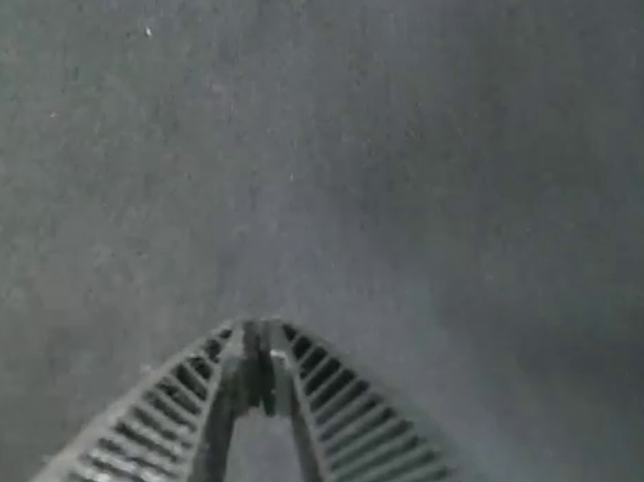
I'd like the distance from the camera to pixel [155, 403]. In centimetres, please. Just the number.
10.0

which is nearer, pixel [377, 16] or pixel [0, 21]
pixel [377, 16]

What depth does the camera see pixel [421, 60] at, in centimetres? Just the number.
16.3

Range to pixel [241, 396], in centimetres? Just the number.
11.8

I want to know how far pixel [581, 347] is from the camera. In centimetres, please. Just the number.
15.2

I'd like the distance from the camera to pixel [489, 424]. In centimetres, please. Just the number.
15.5

